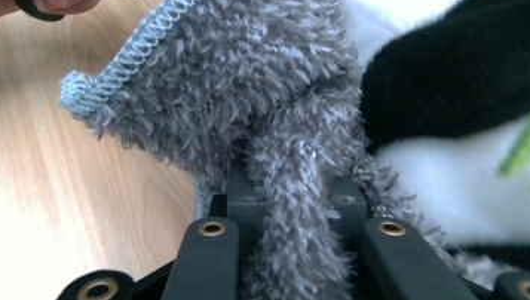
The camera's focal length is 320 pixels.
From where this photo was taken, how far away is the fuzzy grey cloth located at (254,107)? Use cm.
9.2 cm from the camera.

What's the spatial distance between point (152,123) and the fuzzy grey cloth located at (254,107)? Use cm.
The distance is about 3.1 cm.

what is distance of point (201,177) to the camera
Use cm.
Somewhere near 11.4 cm.

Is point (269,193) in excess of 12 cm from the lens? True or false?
False

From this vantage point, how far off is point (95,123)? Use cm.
That's 9.5 cm.

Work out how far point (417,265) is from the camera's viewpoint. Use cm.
It's 6.1 cm away.

